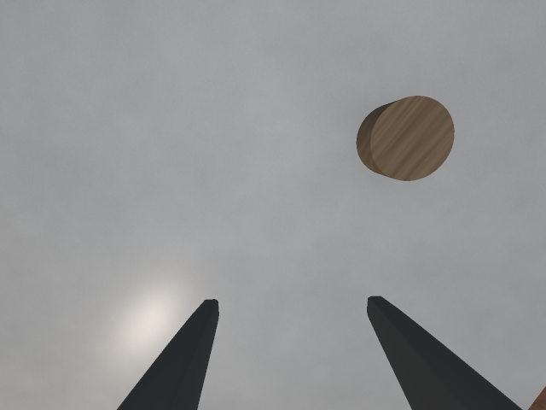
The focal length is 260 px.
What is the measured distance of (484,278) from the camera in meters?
0.153

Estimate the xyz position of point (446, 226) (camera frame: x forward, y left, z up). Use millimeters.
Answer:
(146, -99, -12)

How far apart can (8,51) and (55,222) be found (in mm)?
90

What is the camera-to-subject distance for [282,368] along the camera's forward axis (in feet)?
0.565

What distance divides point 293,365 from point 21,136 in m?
0.211

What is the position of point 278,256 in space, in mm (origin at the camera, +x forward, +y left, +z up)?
(152, -3, -31)

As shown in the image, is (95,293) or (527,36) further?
(95,293)

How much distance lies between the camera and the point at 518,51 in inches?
4.88

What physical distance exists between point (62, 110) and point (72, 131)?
11 millimetres

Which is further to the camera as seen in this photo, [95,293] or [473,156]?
[95,293]

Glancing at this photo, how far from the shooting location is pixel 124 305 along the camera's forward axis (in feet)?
0.534

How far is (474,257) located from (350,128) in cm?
10.7

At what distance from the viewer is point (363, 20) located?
0.400 feet

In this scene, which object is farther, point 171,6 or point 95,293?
point 95,293

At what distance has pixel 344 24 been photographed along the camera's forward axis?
0.402 feet

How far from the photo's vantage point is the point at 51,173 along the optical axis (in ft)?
0.469

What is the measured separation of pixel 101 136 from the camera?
137 millimetres
